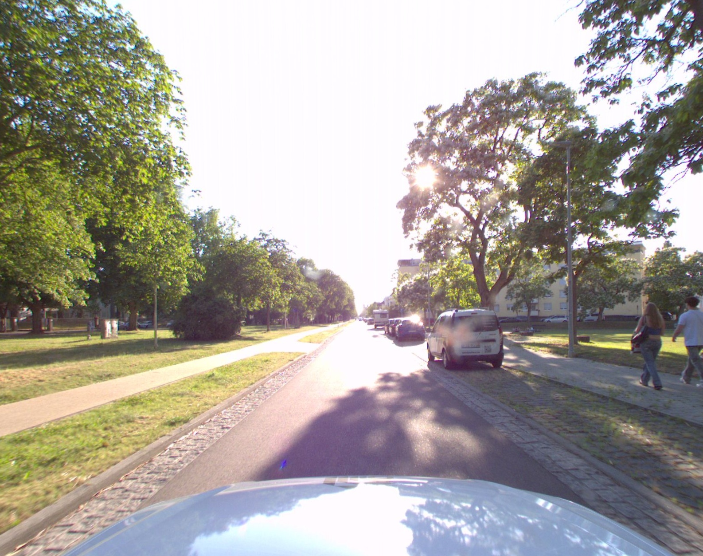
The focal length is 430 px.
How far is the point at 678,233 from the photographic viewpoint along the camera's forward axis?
16473 millimetres

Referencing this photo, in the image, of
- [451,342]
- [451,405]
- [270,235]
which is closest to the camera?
[451,405]

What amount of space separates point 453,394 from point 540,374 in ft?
10.8

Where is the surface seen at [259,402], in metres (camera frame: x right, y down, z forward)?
(-1.73, 2.33, 7.96)

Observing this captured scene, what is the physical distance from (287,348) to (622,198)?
17.2m

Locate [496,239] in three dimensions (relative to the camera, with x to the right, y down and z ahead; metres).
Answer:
(10.64, -2.71, 31.92)

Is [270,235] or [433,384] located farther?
[270,235]

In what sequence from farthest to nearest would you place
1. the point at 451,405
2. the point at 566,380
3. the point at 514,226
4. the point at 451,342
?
the point at 514,226 → the point at 451,342 → the point at 566,380 → the point at 451,405

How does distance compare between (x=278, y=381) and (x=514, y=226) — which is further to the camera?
(x=514, y=226)

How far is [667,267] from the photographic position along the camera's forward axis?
192ft

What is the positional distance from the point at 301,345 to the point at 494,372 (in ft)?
52.9

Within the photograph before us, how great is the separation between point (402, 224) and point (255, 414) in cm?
2538

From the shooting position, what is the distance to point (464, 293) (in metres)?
40.5

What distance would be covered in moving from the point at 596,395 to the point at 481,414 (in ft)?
8.75

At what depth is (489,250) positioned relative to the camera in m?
32.1

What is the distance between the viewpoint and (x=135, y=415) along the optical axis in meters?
6.31

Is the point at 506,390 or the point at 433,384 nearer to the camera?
the point at 506,390

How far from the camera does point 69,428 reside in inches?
221

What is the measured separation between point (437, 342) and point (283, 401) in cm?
720

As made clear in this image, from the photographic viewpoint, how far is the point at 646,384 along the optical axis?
8250 millimetres

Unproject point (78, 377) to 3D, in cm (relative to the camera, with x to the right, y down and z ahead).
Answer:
(-659, 239, 1025)

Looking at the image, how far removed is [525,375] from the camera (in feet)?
35.1

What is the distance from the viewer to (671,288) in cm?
5696
